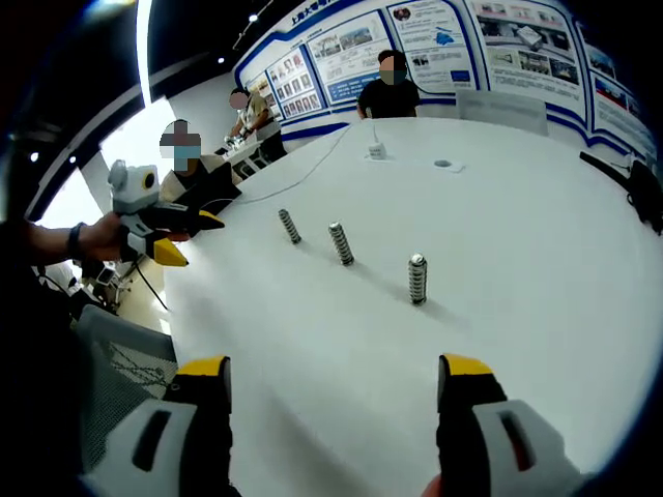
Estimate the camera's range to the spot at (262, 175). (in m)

about 0.73 m

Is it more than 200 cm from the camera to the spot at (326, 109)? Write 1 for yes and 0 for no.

1

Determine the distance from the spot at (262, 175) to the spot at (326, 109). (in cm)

about 248 cm

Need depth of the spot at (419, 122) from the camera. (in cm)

about 74 cm

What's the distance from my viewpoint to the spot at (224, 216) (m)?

about 0.54 m

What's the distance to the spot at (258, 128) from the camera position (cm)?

about 202 cm

